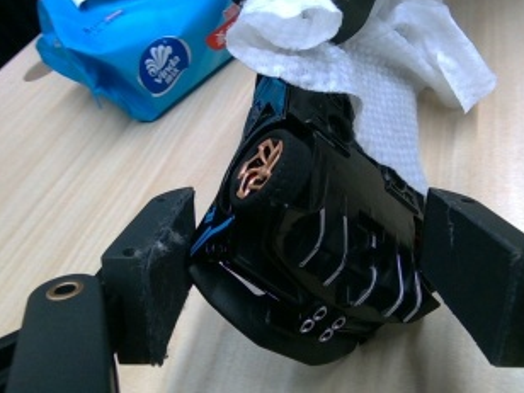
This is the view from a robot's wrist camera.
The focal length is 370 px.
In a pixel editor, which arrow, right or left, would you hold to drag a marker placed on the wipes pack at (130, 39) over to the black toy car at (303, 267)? right
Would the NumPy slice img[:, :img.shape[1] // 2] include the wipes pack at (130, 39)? yes
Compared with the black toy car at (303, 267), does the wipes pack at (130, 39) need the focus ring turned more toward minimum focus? no
